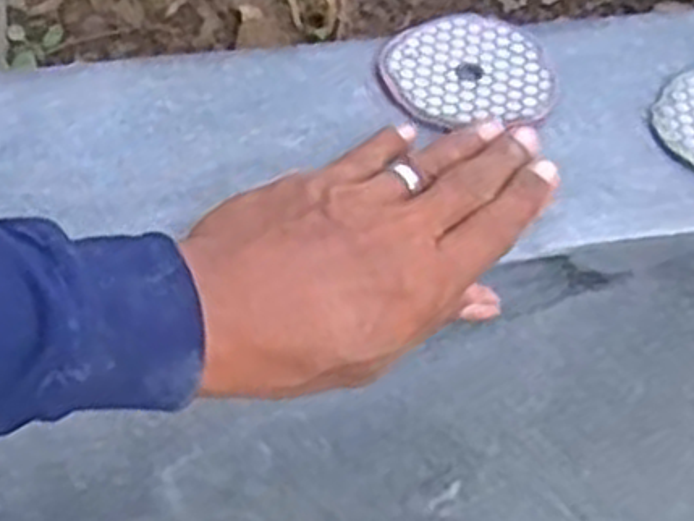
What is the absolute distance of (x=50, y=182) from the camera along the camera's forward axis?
49.4cm

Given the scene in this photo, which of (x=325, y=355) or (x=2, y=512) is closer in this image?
(x=325, y=355)

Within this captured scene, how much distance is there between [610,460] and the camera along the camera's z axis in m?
0.634

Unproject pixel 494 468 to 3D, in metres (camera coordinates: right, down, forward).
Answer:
(0.077, 0.109, 0.615)

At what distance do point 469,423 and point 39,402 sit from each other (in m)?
0.255

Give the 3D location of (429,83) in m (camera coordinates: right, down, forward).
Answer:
(0.039, -0.084, 0.545)

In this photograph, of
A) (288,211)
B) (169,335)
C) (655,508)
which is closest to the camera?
(169,335)

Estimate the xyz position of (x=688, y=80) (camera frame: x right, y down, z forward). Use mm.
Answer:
(164, -87, 557)

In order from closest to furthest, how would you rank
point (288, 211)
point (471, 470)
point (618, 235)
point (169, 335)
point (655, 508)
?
point (169, 335) < point (288, 211) < point (618, 235) < point (471, 470) < point (655, 508)

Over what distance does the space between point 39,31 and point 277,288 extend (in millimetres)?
376

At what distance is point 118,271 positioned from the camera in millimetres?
398

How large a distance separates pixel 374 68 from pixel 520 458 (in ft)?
0.717

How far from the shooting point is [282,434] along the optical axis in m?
0.547

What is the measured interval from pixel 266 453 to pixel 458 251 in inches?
6.40

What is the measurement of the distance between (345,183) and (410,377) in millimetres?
112

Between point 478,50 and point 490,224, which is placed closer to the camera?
point 490,224

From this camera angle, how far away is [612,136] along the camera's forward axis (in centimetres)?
53.3

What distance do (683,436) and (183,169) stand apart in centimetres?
31.3

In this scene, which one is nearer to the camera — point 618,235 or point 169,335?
point 169,335

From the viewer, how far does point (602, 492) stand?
0.660 meters

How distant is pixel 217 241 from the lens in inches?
16.93

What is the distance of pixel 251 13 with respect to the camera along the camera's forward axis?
0.698 meters

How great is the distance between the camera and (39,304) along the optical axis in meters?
0.362
